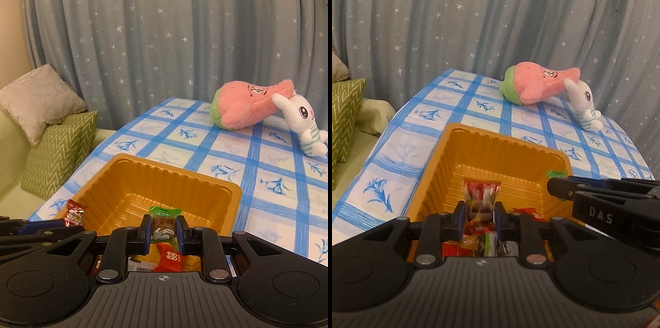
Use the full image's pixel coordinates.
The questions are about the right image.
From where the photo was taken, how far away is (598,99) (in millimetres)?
707

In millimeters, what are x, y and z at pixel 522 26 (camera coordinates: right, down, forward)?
(115, -541, 594)

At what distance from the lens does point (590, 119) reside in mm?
518

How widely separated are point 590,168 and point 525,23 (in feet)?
1.983

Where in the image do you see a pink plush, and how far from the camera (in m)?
[537,83], 0.480 m

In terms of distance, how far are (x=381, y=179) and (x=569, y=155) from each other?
0.399m

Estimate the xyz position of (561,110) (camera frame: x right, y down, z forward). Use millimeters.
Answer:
(234, -189, 626)

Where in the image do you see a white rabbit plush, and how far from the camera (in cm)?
(585,106), 49.1 cm

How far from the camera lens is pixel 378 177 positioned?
0.831 feet

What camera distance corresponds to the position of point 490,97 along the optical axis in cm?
54.6

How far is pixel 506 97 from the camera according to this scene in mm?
548

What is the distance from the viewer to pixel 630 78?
660 mm

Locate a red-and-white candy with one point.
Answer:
(480, 194)

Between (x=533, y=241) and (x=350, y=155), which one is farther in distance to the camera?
(x=350, y=155)

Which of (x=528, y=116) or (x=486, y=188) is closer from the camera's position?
(x=486, y=188)

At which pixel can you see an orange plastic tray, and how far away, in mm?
[493,137], 300 mm

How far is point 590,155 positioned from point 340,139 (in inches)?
33.63

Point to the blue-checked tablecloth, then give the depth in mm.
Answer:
(390,161), 283 mm

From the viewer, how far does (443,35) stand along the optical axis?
612mm

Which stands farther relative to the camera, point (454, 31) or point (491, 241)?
point (454, 31)

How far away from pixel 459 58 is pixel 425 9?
0.271 meters

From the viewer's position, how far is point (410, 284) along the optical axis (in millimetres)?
45
